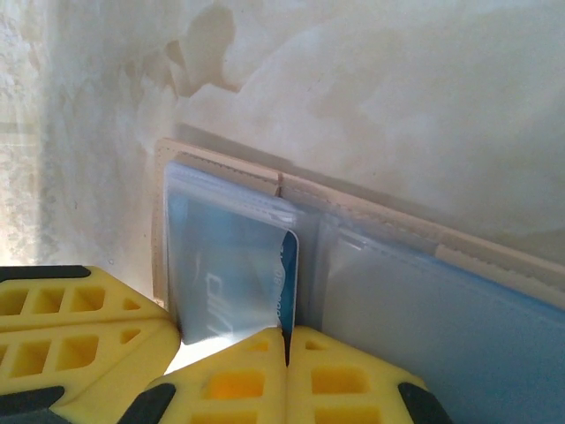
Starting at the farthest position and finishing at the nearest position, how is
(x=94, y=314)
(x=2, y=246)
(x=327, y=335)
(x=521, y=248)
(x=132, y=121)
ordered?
(x=2, y=246), (x=132, y=121), (x=94, y=314), (x=327, y=335), (x=521, y=248)

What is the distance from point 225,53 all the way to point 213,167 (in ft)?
0.12

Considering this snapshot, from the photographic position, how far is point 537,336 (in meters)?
0.06

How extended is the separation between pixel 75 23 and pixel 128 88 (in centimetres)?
7.3

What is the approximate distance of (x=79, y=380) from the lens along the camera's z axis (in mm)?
96

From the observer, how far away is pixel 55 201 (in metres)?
0.25

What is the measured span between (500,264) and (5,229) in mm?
497

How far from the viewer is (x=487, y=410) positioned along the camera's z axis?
0.220 feet

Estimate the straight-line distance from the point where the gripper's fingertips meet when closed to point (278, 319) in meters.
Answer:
0.008

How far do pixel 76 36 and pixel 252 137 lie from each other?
0.15 meters

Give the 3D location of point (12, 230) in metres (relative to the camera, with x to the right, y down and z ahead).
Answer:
(-0.295, 0.017, 0.375)

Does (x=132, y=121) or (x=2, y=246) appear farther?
(x=2, y=246)

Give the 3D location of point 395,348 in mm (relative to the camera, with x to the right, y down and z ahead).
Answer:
(26, 30, 79)

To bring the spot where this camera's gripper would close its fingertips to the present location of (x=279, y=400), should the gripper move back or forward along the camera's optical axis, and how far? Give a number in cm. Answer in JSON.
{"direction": "back", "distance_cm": 3.5}

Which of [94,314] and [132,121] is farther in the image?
[132,121]

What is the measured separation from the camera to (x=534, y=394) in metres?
0.06

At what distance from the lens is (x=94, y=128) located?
0.614 feet

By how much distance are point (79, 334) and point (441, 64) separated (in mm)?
123

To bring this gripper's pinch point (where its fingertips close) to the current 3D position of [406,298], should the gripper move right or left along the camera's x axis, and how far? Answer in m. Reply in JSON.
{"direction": "right", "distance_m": 0.027}

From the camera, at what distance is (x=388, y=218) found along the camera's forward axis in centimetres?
7.8

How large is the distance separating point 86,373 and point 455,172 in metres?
0.11

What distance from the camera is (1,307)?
114 mm

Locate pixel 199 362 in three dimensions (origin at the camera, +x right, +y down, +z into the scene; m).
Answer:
(-0.017, 0.030, 0.072)

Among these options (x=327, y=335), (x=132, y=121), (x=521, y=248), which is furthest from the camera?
(x=132, y=121)

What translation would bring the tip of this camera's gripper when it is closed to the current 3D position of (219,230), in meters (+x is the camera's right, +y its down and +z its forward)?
(-0.021, -0.031, 0.017)

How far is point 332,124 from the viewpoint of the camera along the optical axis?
0.279ft

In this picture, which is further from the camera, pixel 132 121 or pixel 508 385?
pixel 132 121
